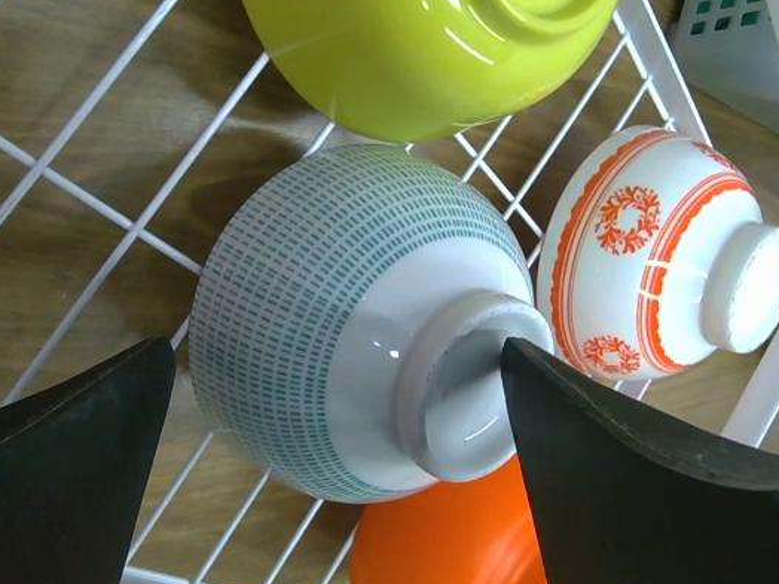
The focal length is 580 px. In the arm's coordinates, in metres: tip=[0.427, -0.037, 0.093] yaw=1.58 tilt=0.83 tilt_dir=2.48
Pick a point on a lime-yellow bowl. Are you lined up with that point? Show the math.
Lime-yellow bowl: pixel (419, 24)
Going straight down, the gripper lands at: (334, 349)
Error right in the image ≈ 0.015 m
Error up in the image ≈ 0.077 m
Image right, in the arm's axes = (cos(yaw), sin(yaw)) = (cos(1.58), sin(1.58)) = (-0.009, 1.000)
Image up, in the arm's axes = (-sin(yaw), cos(yaw)) = (-1.000, -0.009)
Move = error right * image right + error up * image up = 0.015 * (-0.009, 1.000) + 0.077 * (-1.000, -0.009) = (-0.077, 0.014) m
Target = tip + move = (0.427, -0.037) + (-0.077, 0.014) = (0.350, -0.023) m
Distance to move = sqrt((-0.077)^2 + 0.014^2) = 0.078 m
Lined up (within 0.02 m)? 0.078 >= 0.02, so no
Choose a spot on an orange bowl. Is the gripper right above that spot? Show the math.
Orange bowl: pixel (446, 555)
Going straight down, the gripper lands at: (334, 349)
Error right in the image ≈ 0.041 m
Error up in the image ≈ -0.081 m
Image right, in the arm's axes = (cos(yaw), sin(yaw)) = (cos(1.58), sin(1.58)) = (-0.009, 1.000)
Image up, in the arm's axes = (-sin(yaw), cos(yaw)) = (-1.000, -0.009)
Move = error right * image right + error up * image up = 0.041 * (-0.009, 1.000) + (-0.081) * (-1.000, -0.009) = (0.081, 0.042) m
Target = tip + move = (0.427, -0.037) + (0.081, 0.042) = (0.508, 0.005) m
Distance to move = sqrt(0.081^2 + 0.042^2) = 0.091 m
Lined up (within 0.02 m)? 0.091 >= 0.02, so no
